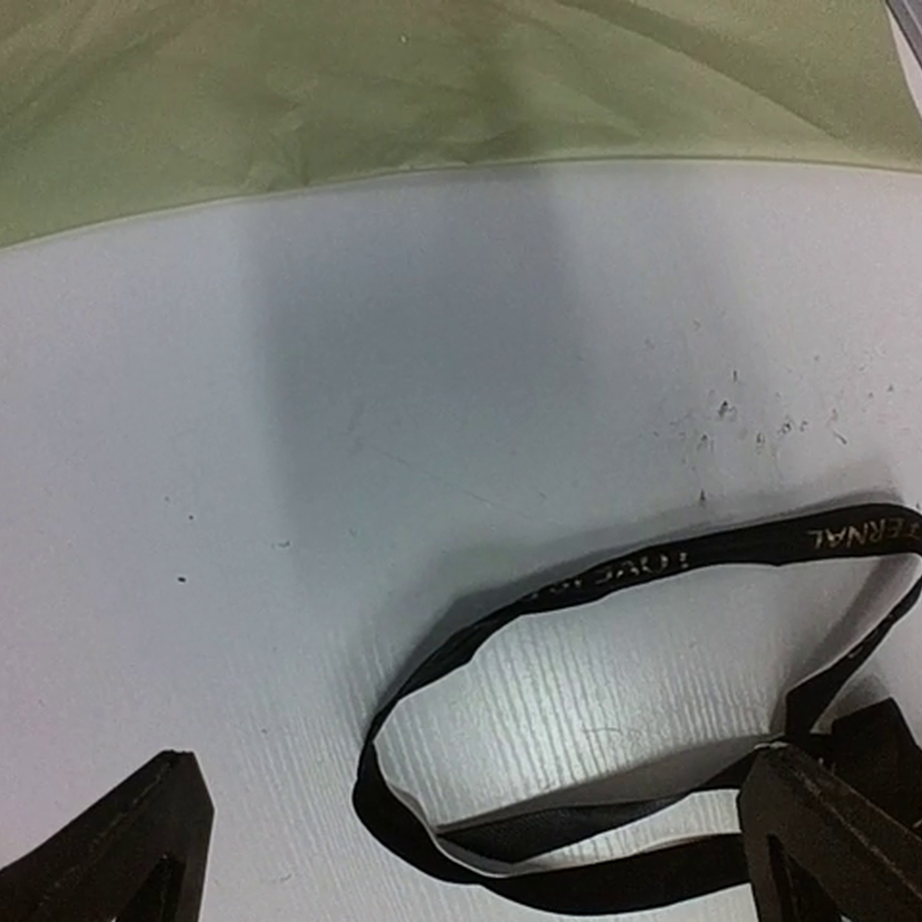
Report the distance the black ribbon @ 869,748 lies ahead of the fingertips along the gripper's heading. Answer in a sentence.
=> The along-axis distance from the fingertips to the black ribbon @ 869,748 works out to 7.7 cm.
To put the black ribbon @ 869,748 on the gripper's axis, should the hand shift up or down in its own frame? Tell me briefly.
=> It's down.
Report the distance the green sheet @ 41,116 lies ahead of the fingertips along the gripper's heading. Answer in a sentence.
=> The along-axis distance from the fingertips to the green sheet @ 41,116 works out to 22.3 cm.
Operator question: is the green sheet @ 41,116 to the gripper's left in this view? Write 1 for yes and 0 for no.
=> 1
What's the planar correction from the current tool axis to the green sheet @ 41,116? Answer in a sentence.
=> The gripper should go 20.5 cm to the left and 12.8 cm up.
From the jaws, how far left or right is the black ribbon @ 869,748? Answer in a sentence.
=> Compared with the fingertips, the black ribbon @ 869,748 sits off to the side by 15.2 cm to the right.
